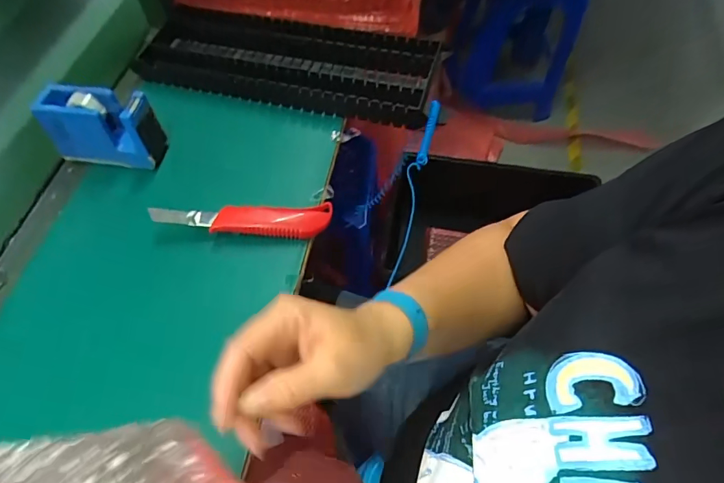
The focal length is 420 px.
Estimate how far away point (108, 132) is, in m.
0.49
